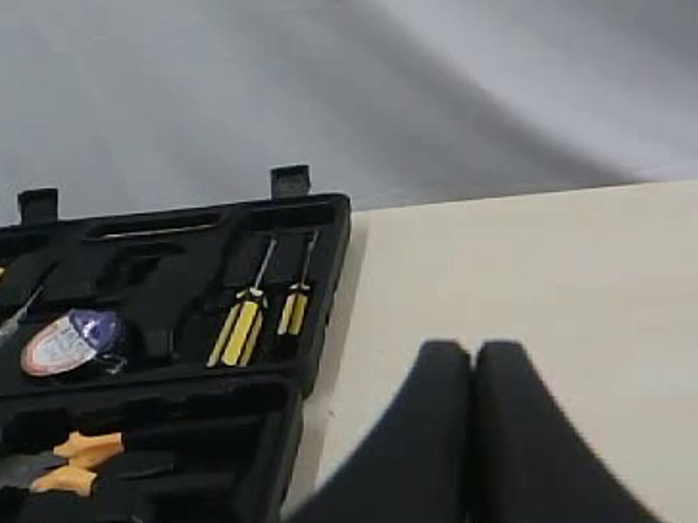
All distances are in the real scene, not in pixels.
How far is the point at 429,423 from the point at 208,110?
1.008 metres

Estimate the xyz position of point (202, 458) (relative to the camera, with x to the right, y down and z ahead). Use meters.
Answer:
(-0.066, 0.089, 0.456)

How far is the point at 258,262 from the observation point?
24.28 inches

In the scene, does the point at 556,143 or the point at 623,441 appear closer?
the point at 623,441

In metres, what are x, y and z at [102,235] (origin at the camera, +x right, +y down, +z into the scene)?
(-0.168, -0.019, 0.680)

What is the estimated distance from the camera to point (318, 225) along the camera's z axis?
2.191ft

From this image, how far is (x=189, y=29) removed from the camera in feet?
3.382

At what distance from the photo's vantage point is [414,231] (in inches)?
25.98

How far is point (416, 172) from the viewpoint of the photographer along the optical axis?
3.438 feet

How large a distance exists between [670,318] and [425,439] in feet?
1.490

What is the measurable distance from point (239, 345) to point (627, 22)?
1.894 feet

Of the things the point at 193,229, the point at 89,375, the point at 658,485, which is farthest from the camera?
the point at 193,229

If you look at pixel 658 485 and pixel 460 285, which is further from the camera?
pixel 460 285

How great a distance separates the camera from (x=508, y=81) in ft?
3.171

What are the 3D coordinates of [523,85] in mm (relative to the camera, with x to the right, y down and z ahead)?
(181, -183, 964)

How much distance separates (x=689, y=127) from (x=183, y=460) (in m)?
0.679

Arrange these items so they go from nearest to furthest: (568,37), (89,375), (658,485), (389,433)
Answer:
1. (389,433)
2. (658,485)
3. (89,375)
4. (568,37)

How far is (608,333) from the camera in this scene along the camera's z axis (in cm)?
51.0

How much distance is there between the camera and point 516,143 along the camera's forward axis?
0.997m

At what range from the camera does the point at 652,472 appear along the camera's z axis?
41.2 cm

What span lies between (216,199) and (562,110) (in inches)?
16.34

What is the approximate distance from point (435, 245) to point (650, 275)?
5.83 inches

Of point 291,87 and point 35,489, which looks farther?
point 291,87
